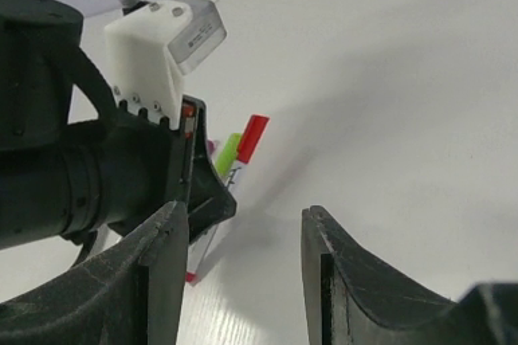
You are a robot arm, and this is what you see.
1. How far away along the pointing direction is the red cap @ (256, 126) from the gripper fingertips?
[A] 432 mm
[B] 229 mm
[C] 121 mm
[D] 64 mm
B
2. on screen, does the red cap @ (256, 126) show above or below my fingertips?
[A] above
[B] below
A
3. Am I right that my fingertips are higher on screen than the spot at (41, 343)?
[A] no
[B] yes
B
